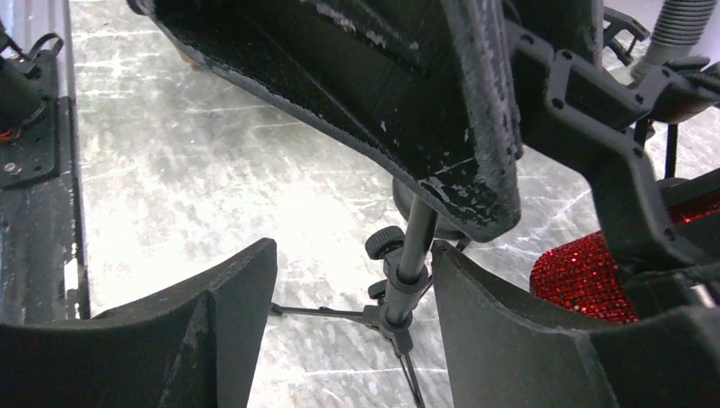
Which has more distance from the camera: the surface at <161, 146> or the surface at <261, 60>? The surface at <161, 146> is further.
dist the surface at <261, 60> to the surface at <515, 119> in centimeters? 4.9 centimeters or so.
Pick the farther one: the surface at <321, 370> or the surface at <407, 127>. Probably the surface at <321, 370>.
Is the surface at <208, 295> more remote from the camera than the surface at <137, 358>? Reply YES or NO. YES
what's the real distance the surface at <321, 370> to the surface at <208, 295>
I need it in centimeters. 24.0 centimeters
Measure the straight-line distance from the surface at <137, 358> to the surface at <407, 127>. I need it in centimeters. Straight line: 6.2 centimeters.
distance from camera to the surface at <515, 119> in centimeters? It's about 6.0 centimeters away.
